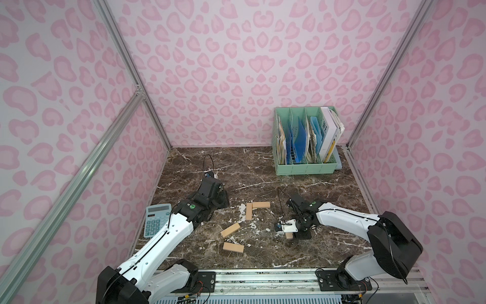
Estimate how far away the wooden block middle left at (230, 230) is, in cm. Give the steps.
Physical size ≈ 9.2 cm
Edge pixels: (221, 235), (239, 224)
Apparent size = √((239 - 221)² + (235 - 224)²) = 21 px
Focal length ≈ 190 px
Distance from the camera = focal length × physical size / apparent size = 190 × 9.2 / 21 = 83.2 cm
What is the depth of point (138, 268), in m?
0.41
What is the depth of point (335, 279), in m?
0.75
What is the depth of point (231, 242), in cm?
85.0
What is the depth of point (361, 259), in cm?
57.0
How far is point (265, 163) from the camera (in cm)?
114.7
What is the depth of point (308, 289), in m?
0.74
